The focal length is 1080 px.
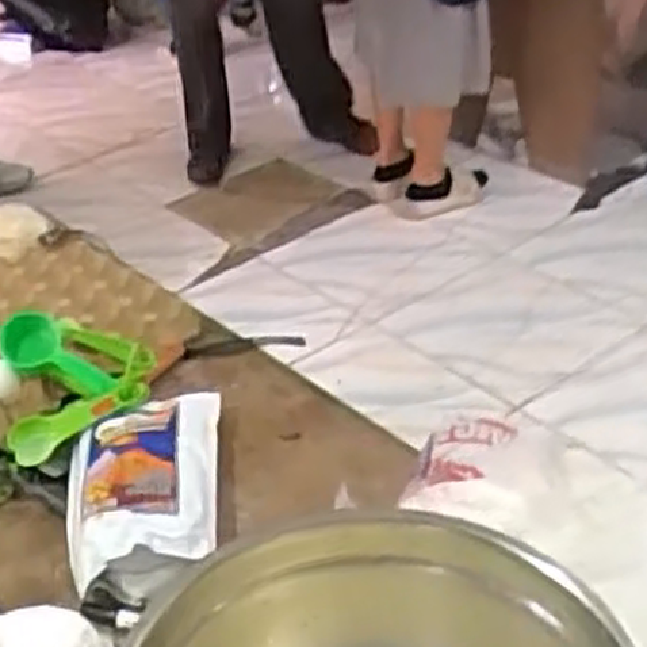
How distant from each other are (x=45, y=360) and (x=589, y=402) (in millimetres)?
1244

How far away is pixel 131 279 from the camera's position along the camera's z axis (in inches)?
47.65

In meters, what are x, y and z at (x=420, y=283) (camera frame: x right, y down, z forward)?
(0.210, -0.088, 2.378)

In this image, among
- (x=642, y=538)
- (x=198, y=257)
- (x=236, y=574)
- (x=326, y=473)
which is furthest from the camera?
(x=198, y=257)

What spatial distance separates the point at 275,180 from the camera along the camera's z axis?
107.50 inches

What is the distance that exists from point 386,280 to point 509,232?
0.359 metres

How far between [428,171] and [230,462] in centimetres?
169.8

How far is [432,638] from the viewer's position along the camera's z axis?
0.595 metres

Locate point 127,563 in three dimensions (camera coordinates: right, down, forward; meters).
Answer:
(-0.153, 0.188, 0.840)

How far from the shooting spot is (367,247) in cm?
252.4

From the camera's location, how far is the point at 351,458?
1007 mm

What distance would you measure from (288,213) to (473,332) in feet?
2.242

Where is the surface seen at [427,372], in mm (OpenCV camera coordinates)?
(200, 96, 2120)

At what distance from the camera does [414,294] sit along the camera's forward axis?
7.679 feet

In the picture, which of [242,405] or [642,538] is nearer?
[642,538]

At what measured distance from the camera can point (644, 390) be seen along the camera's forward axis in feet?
6.644

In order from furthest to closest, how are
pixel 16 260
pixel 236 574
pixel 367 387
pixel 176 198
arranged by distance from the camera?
pixel 176 198 → pixel 367 387 → pixel 16 260 → pixel 236 574

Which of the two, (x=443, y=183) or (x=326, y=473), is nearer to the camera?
(x=326, y=473)

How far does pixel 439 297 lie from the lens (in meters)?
2.308

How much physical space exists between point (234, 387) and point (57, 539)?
237 mm

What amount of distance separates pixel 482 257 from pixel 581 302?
0.842 feet

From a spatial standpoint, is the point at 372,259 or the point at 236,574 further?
the point at 372,259

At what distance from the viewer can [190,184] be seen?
2.749 m
